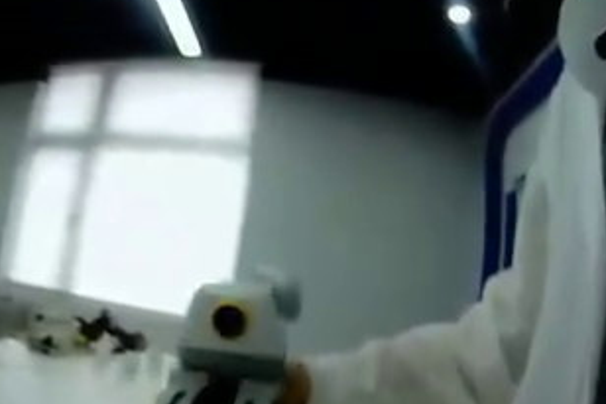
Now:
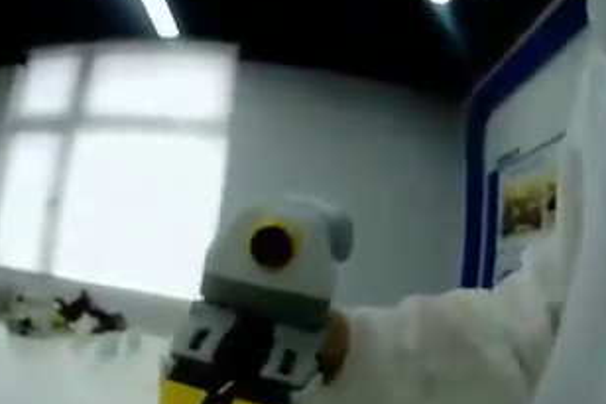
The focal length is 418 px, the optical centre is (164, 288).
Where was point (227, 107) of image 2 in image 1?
[249, 126]
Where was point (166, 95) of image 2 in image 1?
[187, 114]
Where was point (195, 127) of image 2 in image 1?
[218, 146]
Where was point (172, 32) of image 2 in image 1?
[194, 50]
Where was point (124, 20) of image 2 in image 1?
[145, 34]
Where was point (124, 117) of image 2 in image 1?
[147, 135]
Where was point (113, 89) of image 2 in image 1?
[135, 107]
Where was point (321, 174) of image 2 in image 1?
[342, 195]
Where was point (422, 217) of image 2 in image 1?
[441, 239]
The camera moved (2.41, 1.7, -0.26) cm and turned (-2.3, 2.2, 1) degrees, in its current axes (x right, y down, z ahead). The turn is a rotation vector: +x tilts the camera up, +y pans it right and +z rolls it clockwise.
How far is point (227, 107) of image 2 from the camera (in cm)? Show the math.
In image 1: (249, 126)
Lens distortion: too large to triangulate
Estimated depth ≈ 253.9 cm
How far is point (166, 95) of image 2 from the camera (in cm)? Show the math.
In image 1: (187, 114)
Lens distortion: too large to triangulate
Estimated depth ≈ 262.1 cm
